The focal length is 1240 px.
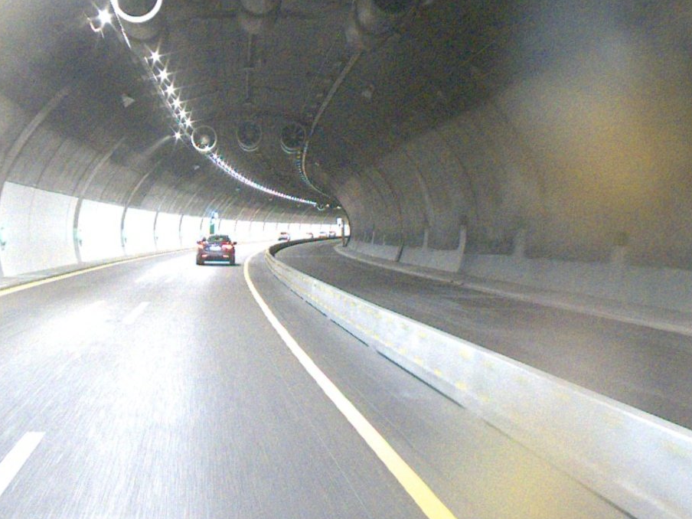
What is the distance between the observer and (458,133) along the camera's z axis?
146 ft

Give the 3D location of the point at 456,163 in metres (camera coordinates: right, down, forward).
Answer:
(4.24, -3.54, 48.49)

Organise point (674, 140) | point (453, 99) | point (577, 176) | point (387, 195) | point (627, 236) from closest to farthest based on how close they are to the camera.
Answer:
point (674, 140) < point (627, 236) < point (577, 176) < point (453, 99) < point (387, 195)

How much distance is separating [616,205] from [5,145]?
17.8 meters

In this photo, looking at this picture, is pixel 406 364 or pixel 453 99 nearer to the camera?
pixel 406 364

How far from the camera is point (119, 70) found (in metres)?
42.0

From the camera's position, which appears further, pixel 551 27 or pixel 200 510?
pixel 551 27

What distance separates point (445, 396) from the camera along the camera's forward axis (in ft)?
39.3

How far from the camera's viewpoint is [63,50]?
33.5 metres

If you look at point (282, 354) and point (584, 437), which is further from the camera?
point (282, 354)

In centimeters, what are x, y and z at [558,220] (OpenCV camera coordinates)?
(599, -108, 3598)

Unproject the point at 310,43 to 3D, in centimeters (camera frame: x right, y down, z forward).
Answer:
(-130, -743, 4453)

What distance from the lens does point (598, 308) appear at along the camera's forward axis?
26.7m

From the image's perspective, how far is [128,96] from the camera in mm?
47964

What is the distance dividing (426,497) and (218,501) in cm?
120

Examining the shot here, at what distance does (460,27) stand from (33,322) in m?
16.8

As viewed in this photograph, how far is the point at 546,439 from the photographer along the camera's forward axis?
29.6 feet

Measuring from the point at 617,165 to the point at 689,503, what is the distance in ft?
80.3

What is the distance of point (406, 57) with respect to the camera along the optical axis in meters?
40.2

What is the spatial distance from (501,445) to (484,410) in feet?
5.21

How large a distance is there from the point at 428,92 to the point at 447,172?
8335mm

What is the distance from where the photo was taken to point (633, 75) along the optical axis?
1042 inches

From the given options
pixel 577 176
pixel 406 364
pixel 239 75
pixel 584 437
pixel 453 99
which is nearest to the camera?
pixel 584 437
